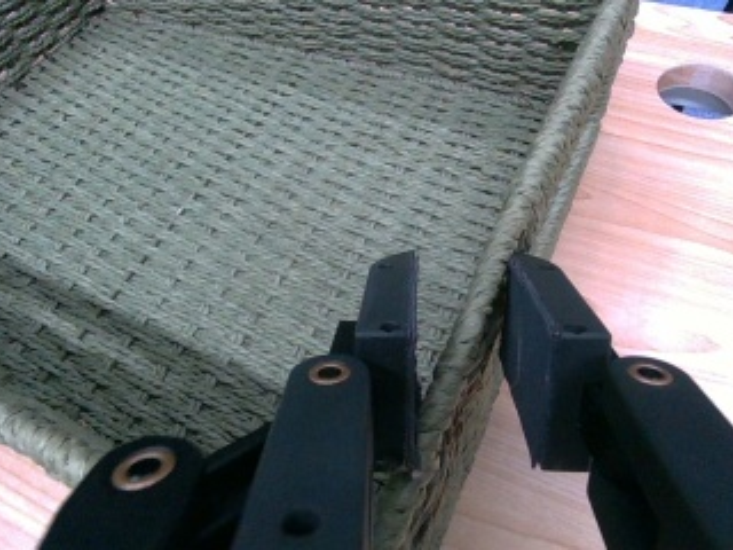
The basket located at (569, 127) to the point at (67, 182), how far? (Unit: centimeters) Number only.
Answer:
26.8
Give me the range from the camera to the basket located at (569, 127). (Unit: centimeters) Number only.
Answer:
14.6
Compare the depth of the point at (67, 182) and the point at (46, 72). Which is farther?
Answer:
point at (46, 72)
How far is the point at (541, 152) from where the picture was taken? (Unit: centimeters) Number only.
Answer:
13.7
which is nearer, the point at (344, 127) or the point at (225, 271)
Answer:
point at (225, 271)
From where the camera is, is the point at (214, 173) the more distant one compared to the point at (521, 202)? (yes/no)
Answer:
Yes
